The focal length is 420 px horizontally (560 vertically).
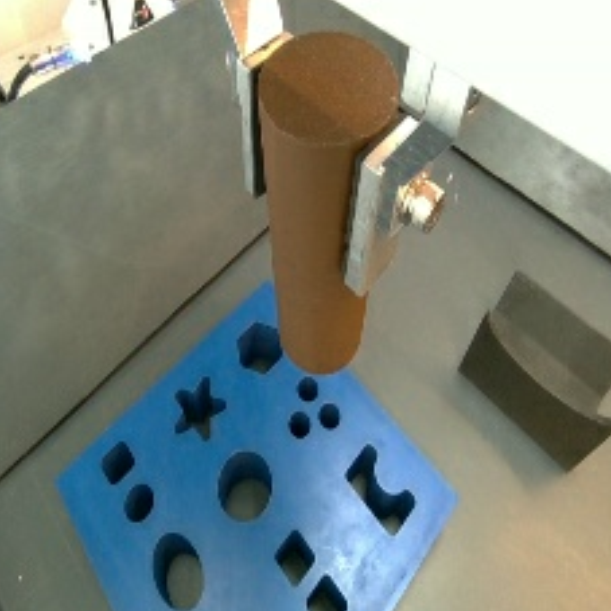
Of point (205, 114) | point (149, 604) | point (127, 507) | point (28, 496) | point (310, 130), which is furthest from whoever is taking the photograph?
point (205, 114)

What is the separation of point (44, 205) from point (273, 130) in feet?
1.16

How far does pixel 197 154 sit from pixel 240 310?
0.15 meters

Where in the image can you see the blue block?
(265,496)

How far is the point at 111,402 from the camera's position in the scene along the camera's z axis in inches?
16.19

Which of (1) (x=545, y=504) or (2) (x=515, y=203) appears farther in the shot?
(2) (x=515, y=203)

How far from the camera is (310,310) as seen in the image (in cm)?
15.9

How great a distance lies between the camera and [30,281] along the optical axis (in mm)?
375

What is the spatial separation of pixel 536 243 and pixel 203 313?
41.2 cm

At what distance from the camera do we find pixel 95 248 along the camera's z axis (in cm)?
40.6

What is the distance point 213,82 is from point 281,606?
1.305ft

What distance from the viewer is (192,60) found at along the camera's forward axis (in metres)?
0.45

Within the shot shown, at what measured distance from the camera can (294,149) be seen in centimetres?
11.4

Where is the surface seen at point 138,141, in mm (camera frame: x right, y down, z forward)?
(-171, -126, 423)

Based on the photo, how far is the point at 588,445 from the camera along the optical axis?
0.37 m

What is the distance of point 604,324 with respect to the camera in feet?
1.57

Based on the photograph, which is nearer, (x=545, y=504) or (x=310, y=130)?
(x=310, y=130)

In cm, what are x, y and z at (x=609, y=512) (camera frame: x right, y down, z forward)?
(27.0, 13.8, 38.4)
